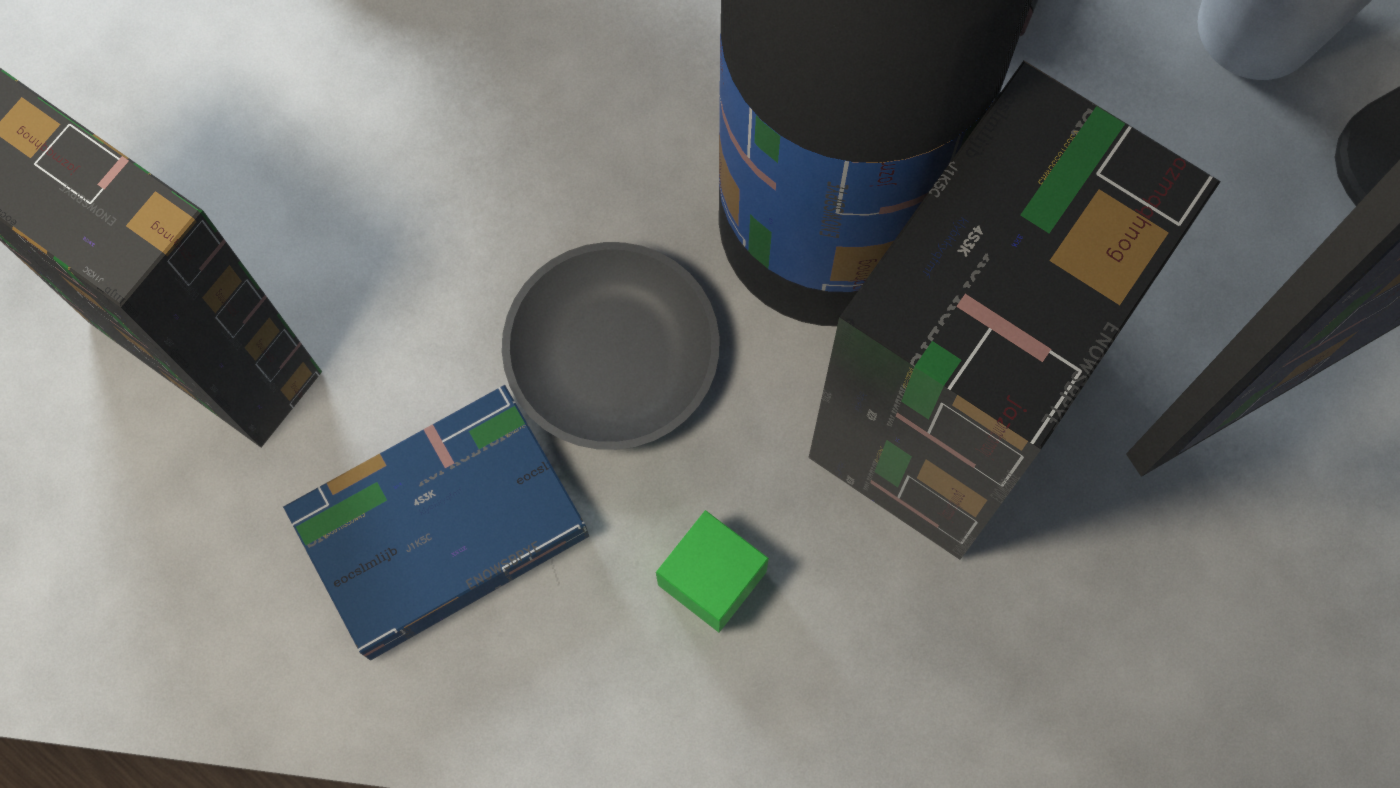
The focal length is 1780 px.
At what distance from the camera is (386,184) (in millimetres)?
687

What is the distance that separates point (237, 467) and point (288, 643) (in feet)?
0.23

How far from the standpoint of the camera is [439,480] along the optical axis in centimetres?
63.3

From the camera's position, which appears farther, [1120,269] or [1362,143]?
[1362,143]

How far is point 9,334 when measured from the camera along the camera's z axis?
0.67m

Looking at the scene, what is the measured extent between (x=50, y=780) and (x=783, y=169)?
91.9 cm

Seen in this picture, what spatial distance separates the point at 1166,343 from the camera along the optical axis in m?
0.67

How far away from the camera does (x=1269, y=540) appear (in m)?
0.65

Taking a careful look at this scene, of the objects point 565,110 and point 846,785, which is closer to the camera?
point 846,785

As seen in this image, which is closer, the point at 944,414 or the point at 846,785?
the point at 944,414

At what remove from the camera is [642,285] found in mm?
668

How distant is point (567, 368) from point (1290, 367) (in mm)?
289

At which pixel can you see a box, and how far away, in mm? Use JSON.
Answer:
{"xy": [435, 522], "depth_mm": 628}

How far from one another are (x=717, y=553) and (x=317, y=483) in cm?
15.3

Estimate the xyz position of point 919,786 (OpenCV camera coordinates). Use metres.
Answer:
(0.077, 0.138, 0.624)

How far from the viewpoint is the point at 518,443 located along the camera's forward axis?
0.64 metres

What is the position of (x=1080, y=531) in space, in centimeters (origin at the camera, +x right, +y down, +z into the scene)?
(13.9, 5.0, 64.8)

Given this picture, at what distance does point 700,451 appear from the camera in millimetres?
657
